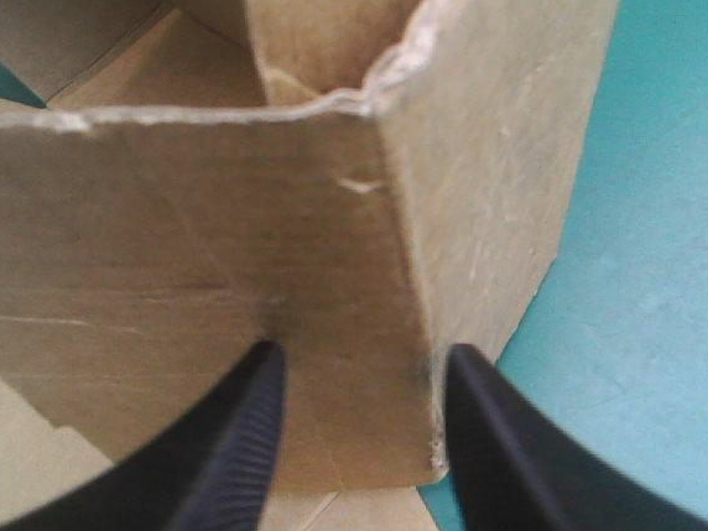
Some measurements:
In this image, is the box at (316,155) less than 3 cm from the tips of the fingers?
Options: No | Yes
No
